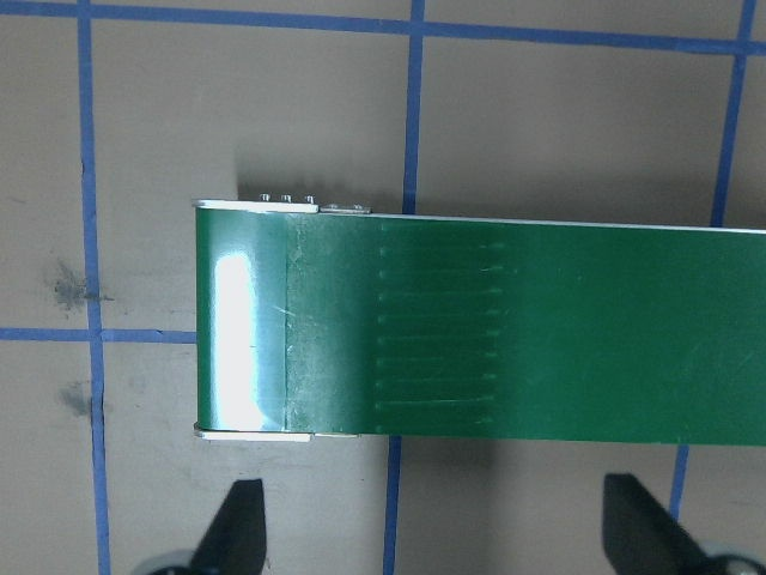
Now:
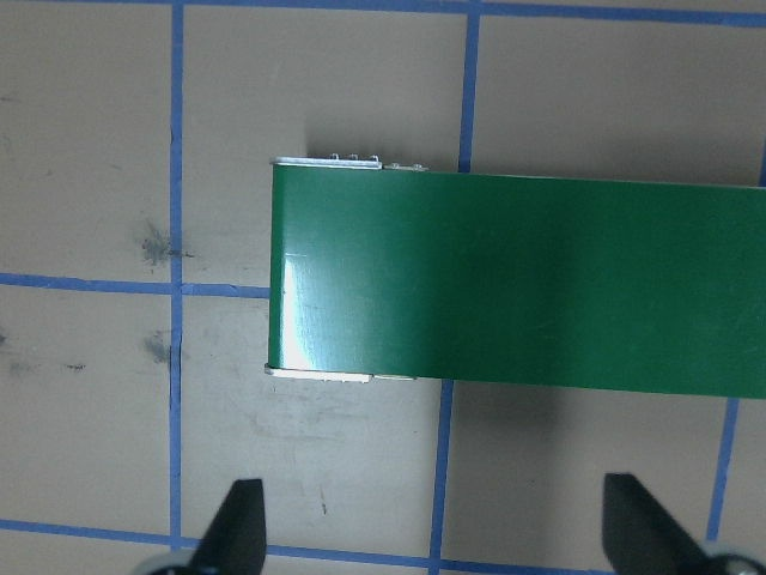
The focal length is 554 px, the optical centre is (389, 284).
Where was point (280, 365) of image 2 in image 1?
[212, 426]
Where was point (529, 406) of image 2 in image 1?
[481, 448]
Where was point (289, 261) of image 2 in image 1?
[217, 312]
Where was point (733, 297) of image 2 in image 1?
[686, 342]
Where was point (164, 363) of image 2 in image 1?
[85, 416]
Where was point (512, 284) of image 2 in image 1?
[461, 333]
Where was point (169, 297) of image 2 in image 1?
[87, 344]
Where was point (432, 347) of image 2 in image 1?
[377, 402]
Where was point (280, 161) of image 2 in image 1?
[204, 204]
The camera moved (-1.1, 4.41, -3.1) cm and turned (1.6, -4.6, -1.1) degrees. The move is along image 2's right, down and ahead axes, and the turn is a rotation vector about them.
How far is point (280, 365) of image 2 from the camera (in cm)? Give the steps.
Match in image 1: (212, 426)
Lens distortion: small
Without the rotation = (212, 426) rotated by (-1.6, 4.6, 1.1) degrees = (256, 436)
Disparity in y = 436 - 365 = 71 px
Pixels from centre = 436 - 284 = 152 px
Depth = (focal length * move down - pixels from centre * move ahead) / disparity = (554 * 4.41 - 152 * (-3.1)) / 71 = (2443.14 - (-471.2)) / 71 = 2914.34 / 71 = 41.0 cm
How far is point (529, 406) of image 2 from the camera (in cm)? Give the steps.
Match in image 1: (481, 448)
Lens distortion: small
Without the rotation = (481, 448) rotated by (-1.6, 4.6, 1.1) degrees = (525, 470)
Disparity in y = 470 - 406 = 64 px
Pixels from centre = 470 - 284 = 186 px
Depth = (focal length * move down - pixels from centre * move ahead) / disparity = (554 * 4.41 - 186 * (-3.1)) / 64 = (2443.14 - (-576.6)) / 64 = 3019.74 / 64 = 47.2 cm
